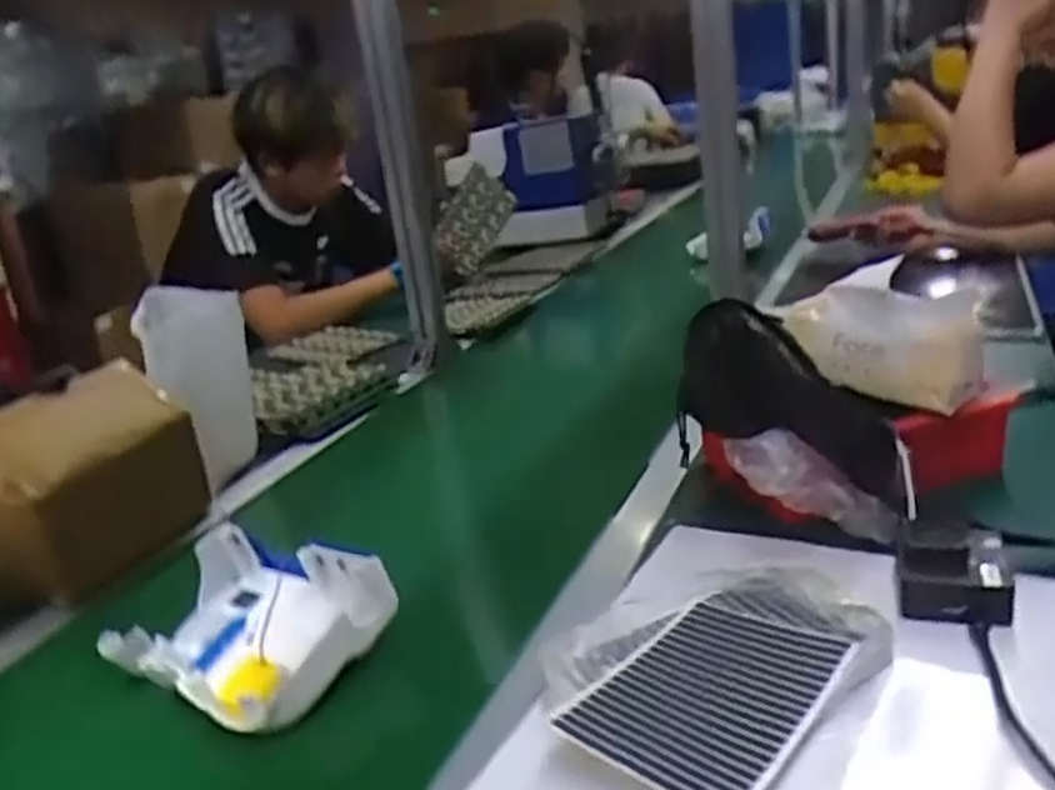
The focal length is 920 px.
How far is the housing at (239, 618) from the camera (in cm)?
66.5
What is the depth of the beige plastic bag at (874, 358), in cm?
83.8
